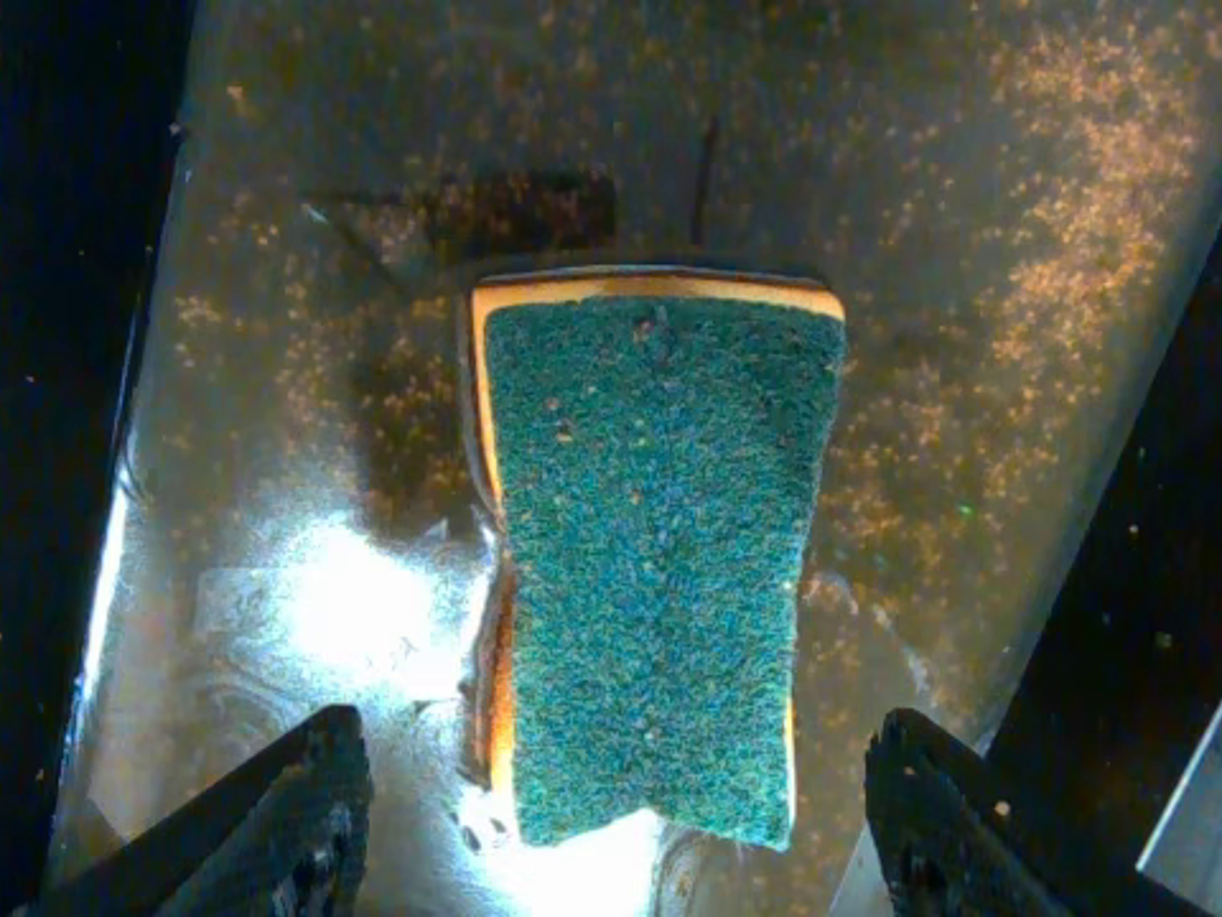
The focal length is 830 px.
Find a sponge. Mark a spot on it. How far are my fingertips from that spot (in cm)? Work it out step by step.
Where the fingertips would meet: pixel (613, 752), depth ≈ 9.5 cm
Sponge: pixel (655, 380), depth ≈ 11.6 cm
Forward = object depth - fingertip depth = 11.6 - 9.5 = 2.1 cm
Right of the fingertips ≈ 0.6 cm
Down from the fingertips ≈ -4.5 cm
Total distance = √(forward² + right² + down²) = √(2.1² + 0.6² + (-4.5)²) = 5.0 cm
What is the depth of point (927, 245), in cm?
14.7
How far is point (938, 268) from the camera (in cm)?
14.8
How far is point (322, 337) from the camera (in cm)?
13.7
